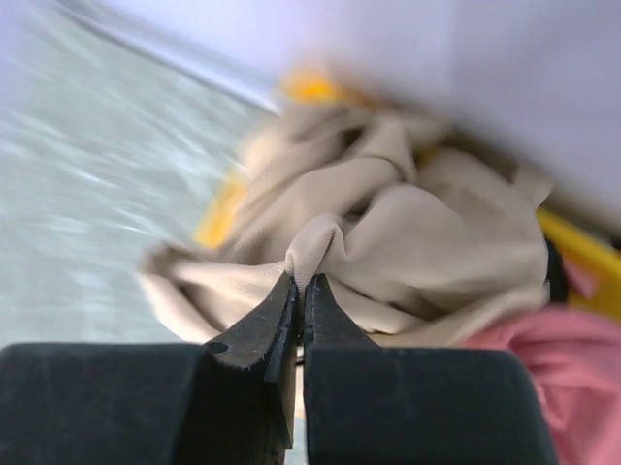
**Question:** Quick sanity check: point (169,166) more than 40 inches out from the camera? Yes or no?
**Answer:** no

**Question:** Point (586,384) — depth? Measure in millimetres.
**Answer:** 206

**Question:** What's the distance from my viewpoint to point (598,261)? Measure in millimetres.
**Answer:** 295

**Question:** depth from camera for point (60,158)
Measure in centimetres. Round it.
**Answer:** 45

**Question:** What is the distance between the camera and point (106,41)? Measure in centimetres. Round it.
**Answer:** 43

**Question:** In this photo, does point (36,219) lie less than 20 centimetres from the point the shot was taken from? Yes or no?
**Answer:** no

